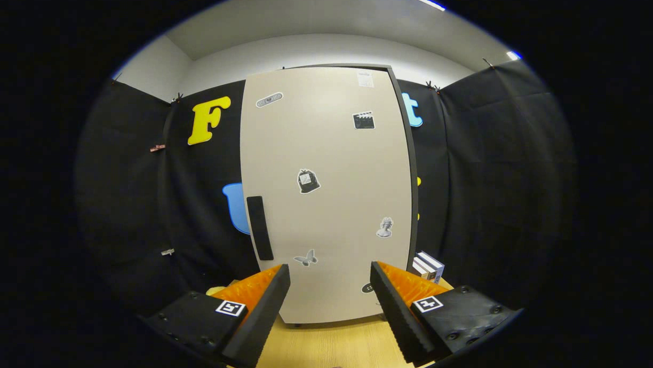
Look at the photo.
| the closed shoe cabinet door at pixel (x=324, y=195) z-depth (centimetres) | 31.6 |
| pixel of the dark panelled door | no dark panelled door in this image |
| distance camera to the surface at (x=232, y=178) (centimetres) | 75.8 |
